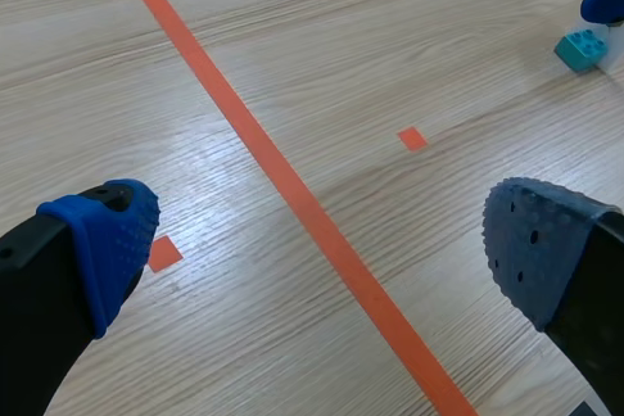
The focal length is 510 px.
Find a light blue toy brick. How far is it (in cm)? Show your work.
Position in the image: (580, 49)
Edge pixels: (566, 34), (595, 63)
Apparent span = sqrt((595 - 566)**2 + (63 - 34)**2) = 41 px
Actual span ~ 4.0 cm
Depth = focal length * actual span / apparent span = 510 * 4.0 / 41 = 49.8 cm
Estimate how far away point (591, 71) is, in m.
0.501
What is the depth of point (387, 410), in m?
0.284
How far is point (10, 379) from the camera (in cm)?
7.7
